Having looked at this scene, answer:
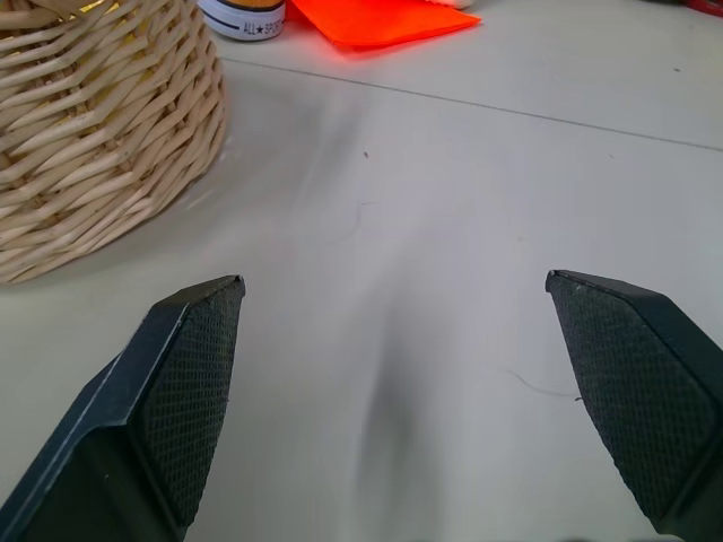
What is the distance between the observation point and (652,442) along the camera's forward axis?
67 mm

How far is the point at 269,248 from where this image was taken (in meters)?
0.20

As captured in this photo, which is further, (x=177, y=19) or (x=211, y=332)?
(x=177, y=19)

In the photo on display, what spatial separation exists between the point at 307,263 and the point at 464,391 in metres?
0.08

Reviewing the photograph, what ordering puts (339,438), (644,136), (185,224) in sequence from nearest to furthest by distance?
(339,438) → (185,224) → (644,136)

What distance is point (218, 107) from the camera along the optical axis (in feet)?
0.72

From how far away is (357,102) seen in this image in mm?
281

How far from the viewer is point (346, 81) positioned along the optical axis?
0.30 meters

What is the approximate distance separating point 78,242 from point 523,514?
0.603ft

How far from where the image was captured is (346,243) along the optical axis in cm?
20.4

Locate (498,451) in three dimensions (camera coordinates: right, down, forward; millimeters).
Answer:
(46, 58, 142)

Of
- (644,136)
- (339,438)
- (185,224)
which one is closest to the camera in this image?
(339,438)

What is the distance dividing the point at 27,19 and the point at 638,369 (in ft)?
0.60

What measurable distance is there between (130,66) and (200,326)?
138 millimetres

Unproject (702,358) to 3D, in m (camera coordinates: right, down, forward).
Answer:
(0.049, 0.013, 0.062)

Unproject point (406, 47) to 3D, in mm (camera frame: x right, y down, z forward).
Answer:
(39, -170, 337)

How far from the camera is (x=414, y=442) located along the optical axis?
0.478 ft

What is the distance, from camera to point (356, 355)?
0.17 meters

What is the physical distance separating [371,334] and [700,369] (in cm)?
12.0

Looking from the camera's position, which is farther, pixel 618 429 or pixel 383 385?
pixel 383 385

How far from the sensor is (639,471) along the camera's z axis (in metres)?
0.07

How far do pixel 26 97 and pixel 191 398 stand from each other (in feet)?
0.42

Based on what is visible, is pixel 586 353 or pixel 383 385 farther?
pixel 383 385
